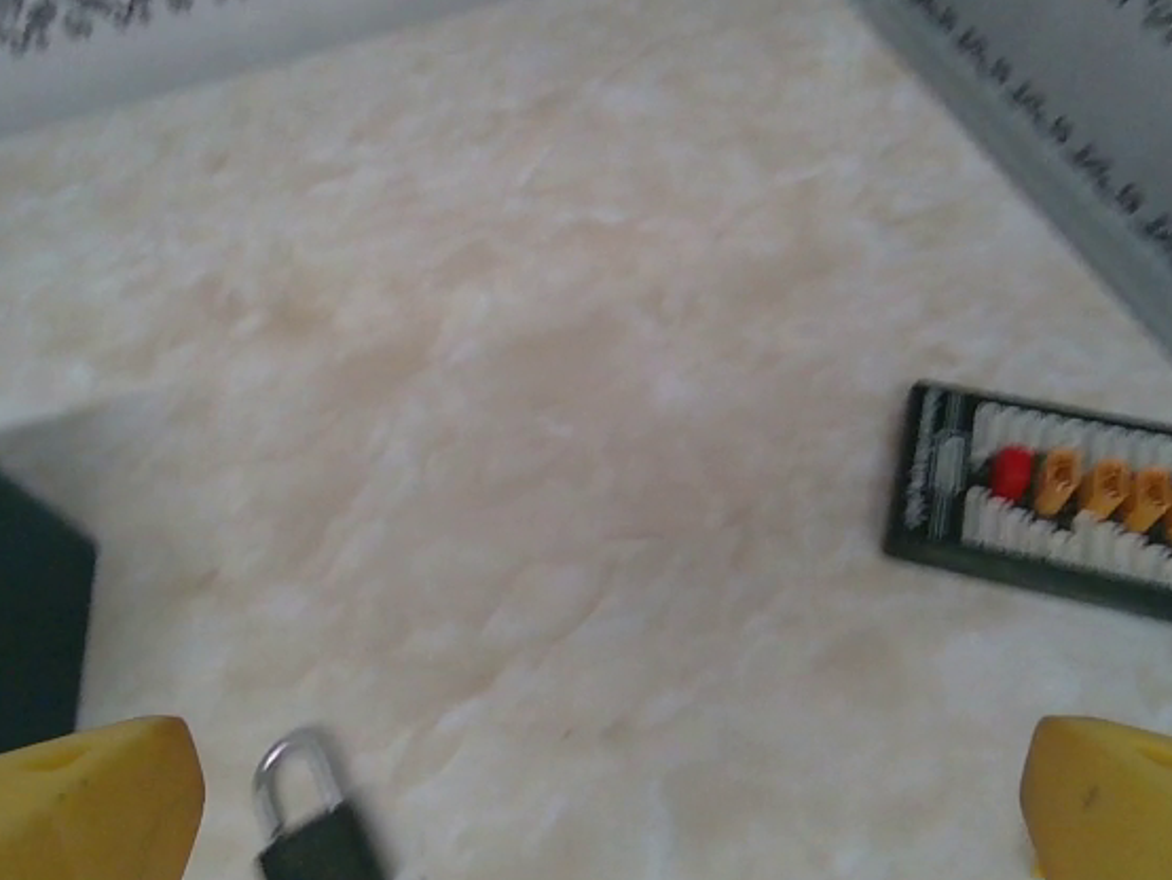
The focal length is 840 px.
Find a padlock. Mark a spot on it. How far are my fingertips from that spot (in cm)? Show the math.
Where the fingertips would meet: pixel (613, 761), depth ~ 9.3 cm
Padlock: pixel (322, 872), depth ~ 24.4 cm
Ahead = object depth - fingertip depth = 24.4 - 9.3 = 15.1 cm
Right of the fingertips ~ -8.5 cm
Down from the fingertips ~ 9.1 cm
Distance = sqrt(ahead**2 + right**2 + down**2) = sqrt(15.1**2 + (-8.5)**2 + 9.1**2) = 19.6 cm
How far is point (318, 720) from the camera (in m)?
0.281
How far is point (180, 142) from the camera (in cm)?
47.1
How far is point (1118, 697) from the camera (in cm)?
25.7
